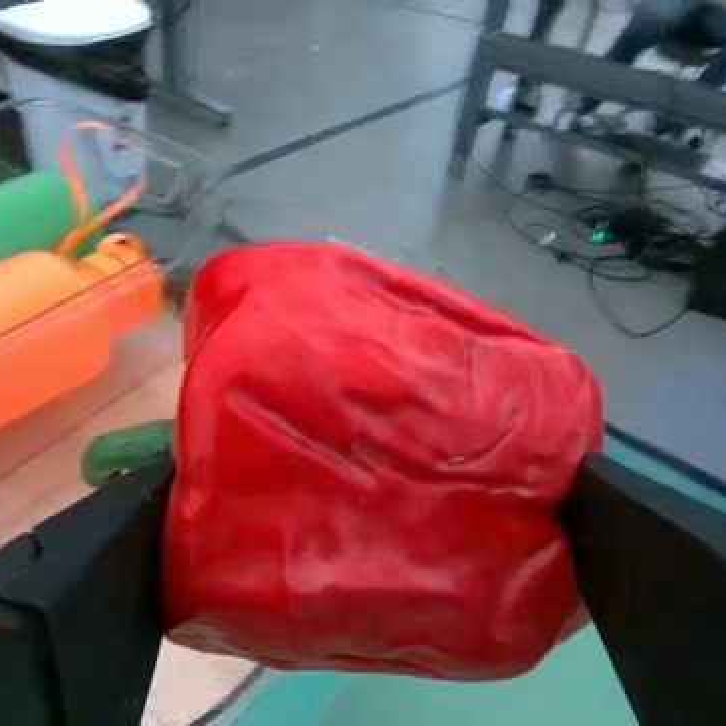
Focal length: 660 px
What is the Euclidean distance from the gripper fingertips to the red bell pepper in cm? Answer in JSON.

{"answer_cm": 3.2}

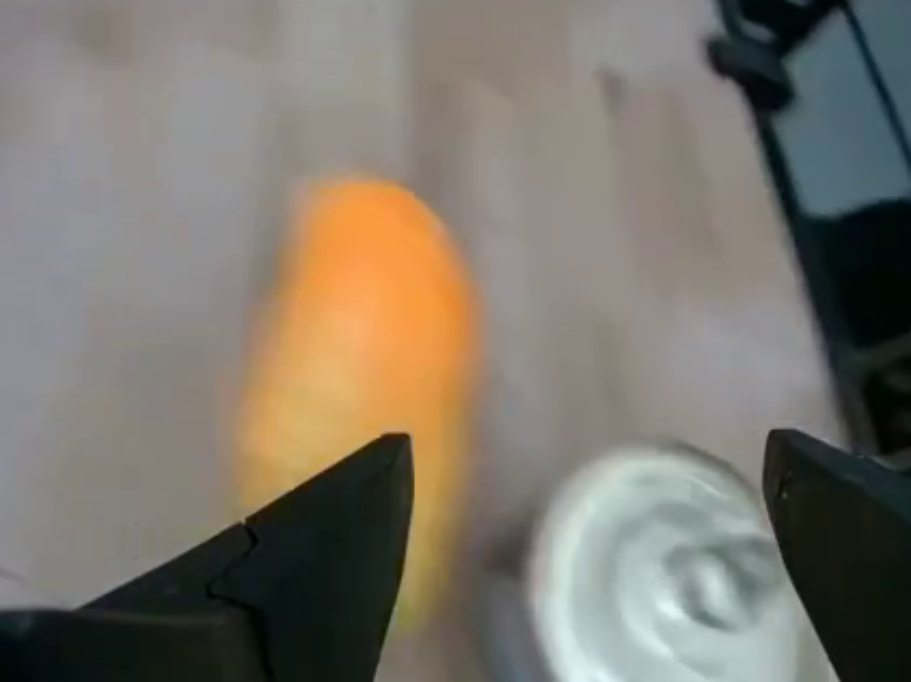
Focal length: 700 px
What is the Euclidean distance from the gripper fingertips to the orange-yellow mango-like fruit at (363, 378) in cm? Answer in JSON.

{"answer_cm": 6.7}

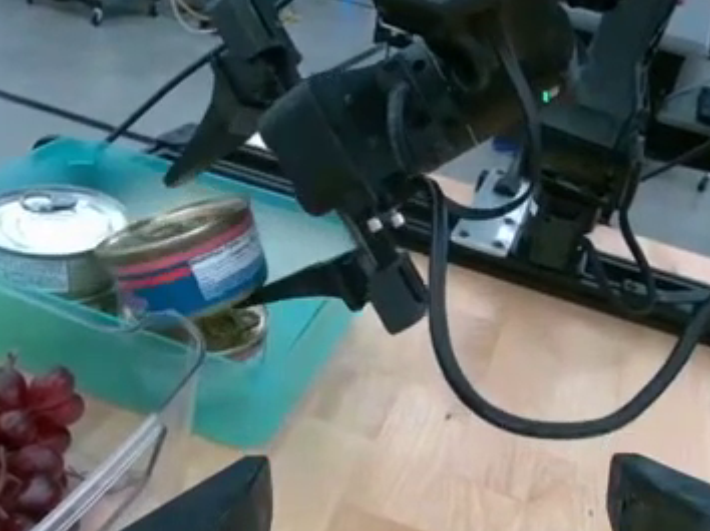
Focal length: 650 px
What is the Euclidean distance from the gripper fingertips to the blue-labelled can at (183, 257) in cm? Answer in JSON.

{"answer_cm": 25.9}

